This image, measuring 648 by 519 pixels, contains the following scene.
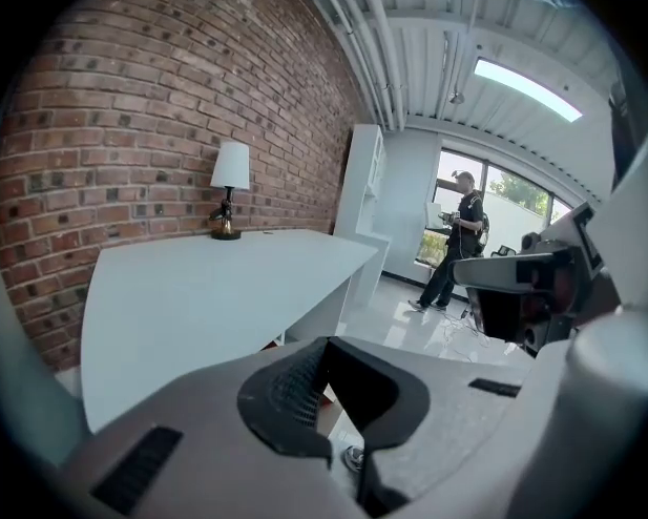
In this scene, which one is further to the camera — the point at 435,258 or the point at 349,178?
the point at 435,258

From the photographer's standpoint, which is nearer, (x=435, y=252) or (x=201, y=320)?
(x=201, y=320)

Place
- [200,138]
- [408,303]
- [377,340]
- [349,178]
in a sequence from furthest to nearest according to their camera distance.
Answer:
[408,303]
[349,178]
[377,340]
[200,138]

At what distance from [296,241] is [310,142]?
0.81m

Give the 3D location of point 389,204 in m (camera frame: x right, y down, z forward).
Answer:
(1.162, -0.986, 2.632)

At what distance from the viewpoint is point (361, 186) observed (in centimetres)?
153.9

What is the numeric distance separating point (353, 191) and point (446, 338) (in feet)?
6.20

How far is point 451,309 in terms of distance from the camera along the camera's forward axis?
2023 mm

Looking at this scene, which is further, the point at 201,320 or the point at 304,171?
the point at 304,171

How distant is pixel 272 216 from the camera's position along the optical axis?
971 millimetres

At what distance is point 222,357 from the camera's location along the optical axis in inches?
6.40

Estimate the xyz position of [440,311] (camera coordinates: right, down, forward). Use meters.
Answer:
(1.674, 0.749, 1.923)

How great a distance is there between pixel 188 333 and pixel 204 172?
0.65 metres

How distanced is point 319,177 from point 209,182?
96.0 centimetres

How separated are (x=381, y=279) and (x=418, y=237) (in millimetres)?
1002

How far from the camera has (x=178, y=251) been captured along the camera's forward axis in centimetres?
40.1

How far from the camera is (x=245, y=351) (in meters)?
0.18

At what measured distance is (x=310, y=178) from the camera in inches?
46.83

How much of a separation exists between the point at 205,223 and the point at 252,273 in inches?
17.51

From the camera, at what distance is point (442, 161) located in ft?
7.60

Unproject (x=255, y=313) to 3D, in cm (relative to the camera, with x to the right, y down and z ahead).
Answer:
(-11.9, 9.5, 25.7)

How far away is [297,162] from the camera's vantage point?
1.00 m

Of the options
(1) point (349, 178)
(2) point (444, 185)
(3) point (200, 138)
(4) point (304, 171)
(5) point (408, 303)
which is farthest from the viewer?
(2) point (444, 185)
